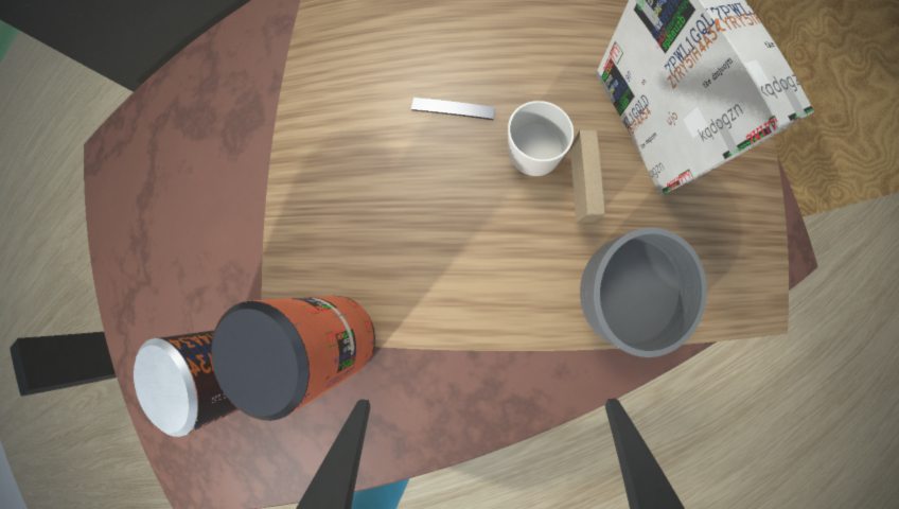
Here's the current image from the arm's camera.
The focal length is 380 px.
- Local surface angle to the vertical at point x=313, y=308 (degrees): 0 degrees
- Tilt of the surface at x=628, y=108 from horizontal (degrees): 90 degrees
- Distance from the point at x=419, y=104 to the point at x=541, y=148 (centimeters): 11 centimetres
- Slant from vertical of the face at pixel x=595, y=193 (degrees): 90 degrees
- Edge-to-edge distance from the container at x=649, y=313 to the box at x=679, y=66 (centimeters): 4 centimetres
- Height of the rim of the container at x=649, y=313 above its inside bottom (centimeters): 4 centimetres
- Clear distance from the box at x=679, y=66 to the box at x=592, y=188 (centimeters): 4 centimetres
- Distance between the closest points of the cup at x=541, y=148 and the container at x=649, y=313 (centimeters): 7 centimetres
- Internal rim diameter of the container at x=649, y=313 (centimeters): 8 centimetres
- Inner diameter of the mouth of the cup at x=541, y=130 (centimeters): 4 centimetres
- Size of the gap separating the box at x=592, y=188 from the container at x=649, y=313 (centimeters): 2 centimetres
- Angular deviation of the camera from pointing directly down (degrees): 8 degrees
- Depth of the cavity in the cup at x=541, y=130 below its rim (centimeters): 3 centimetres
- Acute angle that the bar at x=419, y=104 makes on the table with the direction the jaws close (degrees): 10 degrees
